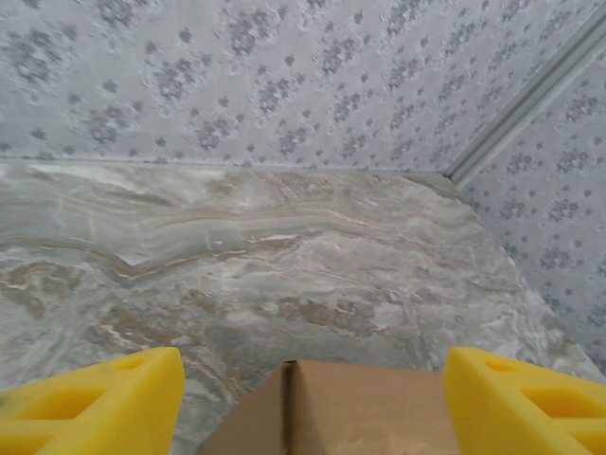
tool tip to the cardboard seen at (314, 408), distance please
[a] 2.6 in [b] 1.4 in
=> a
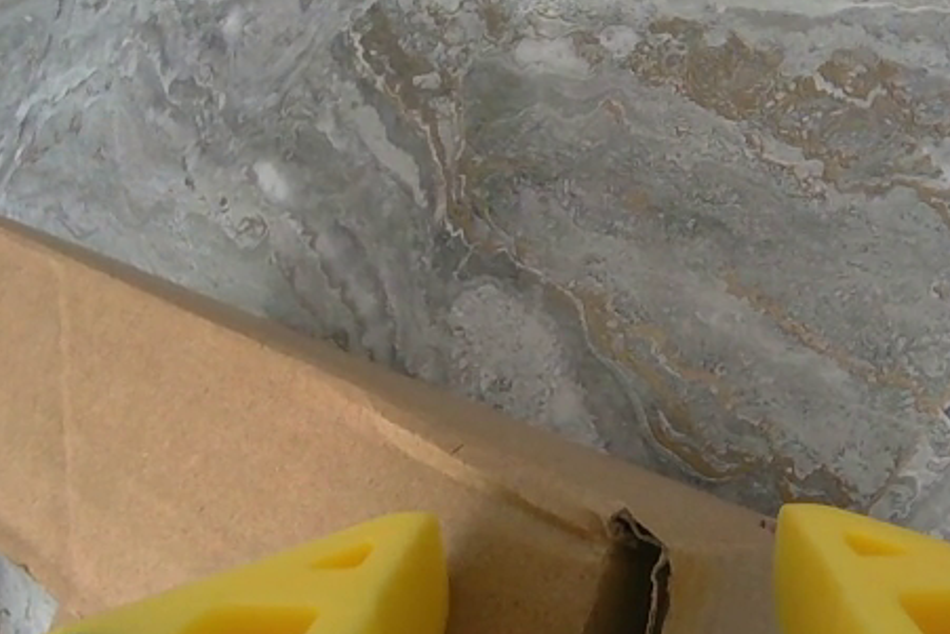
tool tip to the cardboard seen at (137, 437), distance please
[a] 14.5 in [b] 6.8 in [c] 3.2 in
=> c
